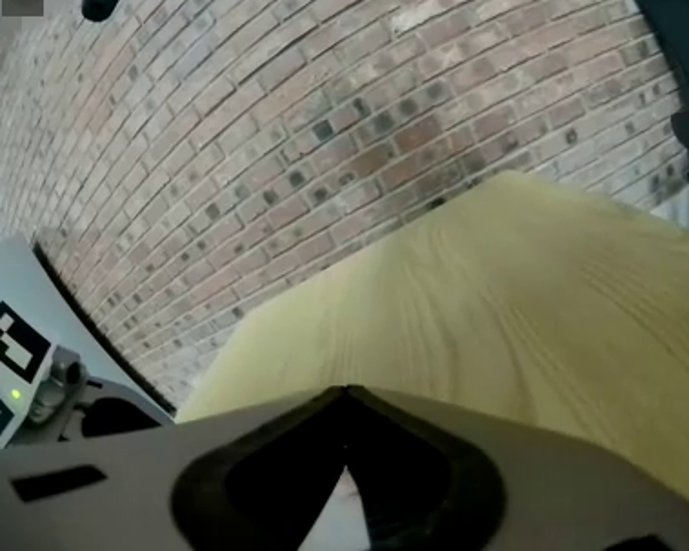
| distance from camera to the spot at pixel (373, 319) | 0.30 metres |
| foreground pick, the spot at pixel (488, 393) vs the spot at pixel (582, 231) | The spot at pixel (488, 393) |
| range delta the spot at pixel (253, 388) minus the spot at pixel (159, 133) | -0.30 metres |
